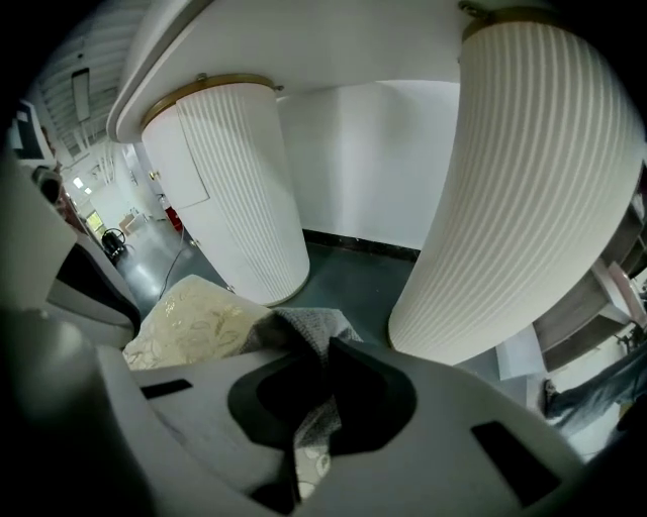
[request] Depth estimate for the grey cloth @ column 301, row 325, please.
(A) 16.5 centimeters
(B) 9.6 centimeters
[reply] (B)
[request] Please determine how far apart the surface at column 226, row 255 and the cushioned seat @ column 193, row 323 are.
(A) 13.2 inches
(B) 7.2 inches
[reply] (A)
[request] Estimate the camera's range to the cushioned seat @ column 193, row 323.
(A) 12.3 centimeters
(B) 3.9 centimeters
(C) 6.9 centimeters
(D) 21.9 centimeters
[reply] (A)
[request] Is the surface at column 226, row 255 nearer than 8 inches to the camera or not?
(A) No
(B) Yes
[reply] (A)
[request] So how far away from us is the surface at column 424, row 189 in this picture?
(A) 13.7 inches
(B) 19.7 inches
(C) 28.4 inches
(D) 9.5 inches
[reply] (B)
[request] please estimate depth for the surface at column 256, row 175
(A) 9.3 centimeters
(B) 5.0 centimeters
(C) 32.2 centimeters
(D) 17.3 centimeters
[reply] (C)
